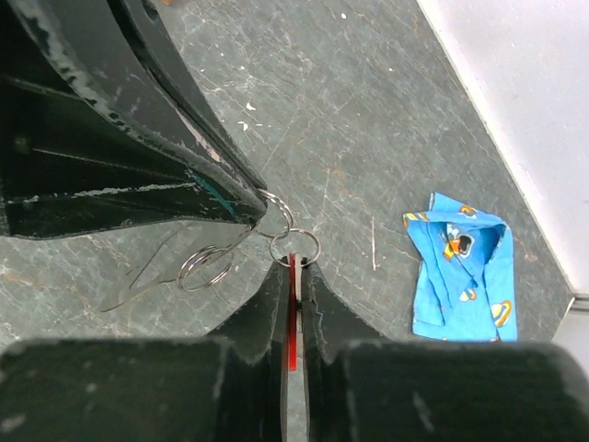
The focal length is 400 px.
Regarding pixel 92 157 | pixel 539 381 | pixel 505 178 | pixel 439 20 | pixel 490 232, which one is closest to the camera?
pixel 539 381

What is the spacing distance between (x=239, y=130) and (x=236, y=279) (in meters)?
0.165

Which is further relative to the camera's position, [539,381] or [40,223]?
[40,223]

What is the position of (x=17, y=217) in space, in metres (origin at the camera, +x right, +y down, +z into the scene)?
(-0.075, -0.001, 0.108)

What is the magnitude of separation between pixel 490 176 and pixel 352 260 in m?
0.312

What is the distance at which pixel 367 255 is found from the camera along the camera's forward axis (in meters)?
0.512

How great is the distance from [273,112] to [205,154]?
377 mm

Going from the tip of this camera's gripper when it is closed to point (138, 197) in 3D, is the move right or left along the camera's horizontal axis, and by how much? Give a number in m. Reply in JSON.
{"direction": "left", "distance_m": 0.049}

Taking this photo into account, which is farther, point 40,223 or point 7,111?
point 40,223

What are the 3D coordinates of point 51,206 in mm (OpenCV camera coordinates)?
(-70, -4, 115)

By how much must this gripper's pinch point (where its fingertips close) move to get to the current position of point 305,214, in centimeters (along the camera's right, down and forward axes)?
(1.2, -2.5, 32.6)

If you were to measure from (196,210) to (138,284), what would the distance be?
281 mm

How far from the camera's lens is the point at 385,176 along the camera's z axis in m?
0.539

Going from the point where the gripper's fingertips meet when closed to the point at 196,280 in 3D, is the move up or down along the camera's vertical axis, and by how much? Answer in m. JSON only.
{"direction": "down", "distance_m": 0.044}

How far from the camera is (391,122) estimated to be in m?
0.555

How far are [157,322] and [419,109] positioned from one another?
1.498 feet

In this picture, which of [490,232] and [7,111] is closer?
[7,111]

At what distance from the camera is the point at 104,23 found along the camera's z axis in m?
0.070

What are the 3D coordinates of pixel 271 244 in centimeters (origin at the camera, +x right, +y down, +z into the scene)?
(-2.5, 2.7, 45.2)

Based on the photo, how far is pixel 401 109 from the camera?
566 millimetres

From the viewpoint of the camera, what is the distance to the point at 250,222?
0.493ft

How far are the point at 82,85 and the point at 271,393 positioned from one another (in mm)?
57

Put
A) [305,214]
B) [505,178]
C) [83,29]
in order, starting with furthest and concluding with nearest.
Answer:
[505,178] → [305,214] → [83,29]

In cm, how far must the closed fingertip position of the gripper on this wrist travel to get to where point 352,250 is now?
36.0

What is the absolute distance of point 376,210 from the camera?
20.70 inches

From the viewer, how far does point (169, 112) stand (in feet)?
0.312

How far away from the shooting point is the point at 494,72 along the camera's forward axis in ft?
2.028
